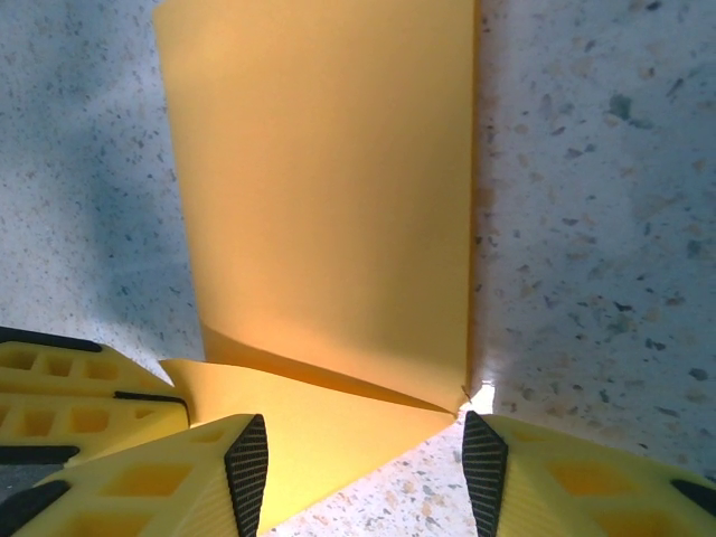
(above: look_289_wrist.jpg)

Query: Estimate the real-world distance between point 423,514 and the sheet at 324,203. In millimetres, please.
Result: 88
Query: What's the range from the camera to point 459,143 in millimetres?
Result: 89
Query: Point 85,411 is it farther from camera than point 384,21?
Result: yes
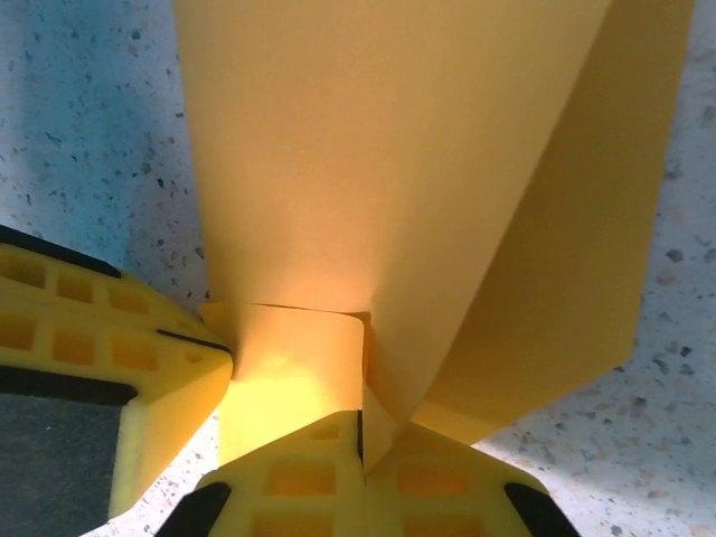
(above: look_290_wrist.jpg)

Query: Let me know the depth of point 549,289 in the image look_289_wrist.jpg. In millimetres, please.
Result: 86
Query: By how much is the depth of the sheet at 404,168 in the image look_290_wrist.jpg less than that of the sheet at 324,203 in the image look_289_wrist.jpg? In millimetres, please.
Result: 22
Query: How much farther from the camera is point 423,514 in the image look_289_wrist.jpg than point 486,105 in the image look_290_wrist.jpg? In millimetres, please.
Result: 39
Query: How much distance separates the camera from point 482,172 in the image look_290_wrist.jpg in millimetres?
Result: 83
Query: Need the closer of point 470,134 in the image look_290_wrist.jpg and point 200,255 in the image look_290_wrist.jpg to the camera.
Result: point 470,134 in the image look_290_wrist.jpg
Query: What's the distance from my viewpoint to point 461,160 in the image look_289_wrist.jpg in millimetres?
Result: 90
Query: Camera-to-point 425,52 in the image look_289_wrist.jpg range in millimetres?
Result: 89
